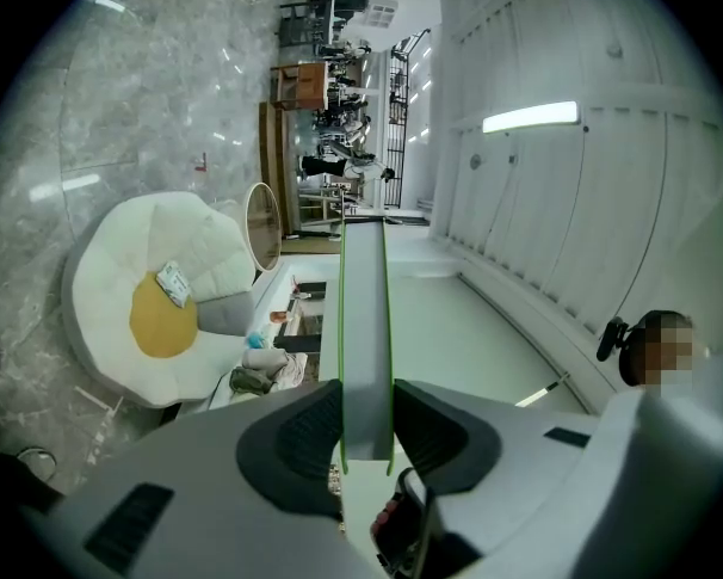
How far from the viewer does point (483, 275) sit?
193.2 centimetres

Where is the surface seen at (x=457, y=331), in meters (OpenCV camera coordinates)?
(0.800, 0.349, 1.369)

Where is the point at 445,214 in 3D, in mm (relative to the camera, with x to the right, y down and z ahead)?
(1501, -1362, 2920)

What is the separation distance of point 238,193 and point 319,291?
1.316 m

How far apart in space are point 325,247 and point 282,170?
127.7cm

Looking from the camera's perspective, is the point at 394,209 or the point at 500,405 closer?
the point at 500,405

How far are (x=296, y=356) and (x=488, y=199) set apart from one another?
2.851m

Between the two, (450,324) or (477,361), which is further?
(450,324)

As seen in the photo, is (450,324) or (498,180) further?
(498,180)

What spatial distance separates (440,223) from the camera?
3.014 m

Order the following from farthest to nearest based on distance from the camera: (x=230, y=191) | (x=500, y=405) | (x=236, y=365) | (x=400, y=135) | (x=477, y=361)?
(x=400, y=135) > (x=230, y=191) > (x=477, y=361) > (x=236, y=365) > (x=500, y=405)

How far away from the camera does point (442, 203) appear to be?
283.1cm

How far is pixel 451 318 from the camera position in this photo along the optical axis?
4.996 feet

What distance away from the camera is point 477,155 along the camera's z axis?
1.595m

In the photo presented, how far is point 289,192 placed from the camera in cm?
241.5

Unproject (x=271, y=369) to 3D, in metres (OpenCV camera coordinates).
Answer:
(-0.489, 0.430, 0.874)

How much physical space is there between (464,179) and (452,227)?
0.841 m

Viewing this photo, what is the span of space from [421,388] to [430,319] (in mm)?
1542

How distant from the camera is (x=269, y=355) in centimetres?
87.7

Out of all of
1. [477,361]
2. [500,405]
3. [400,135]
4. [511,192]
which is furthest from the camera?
[400,135]

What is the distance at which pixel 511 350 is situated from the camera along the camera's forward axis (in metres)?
1.144

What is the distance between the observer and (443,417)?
0.063 meters

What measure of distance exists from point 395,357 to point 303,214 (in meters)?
2.838
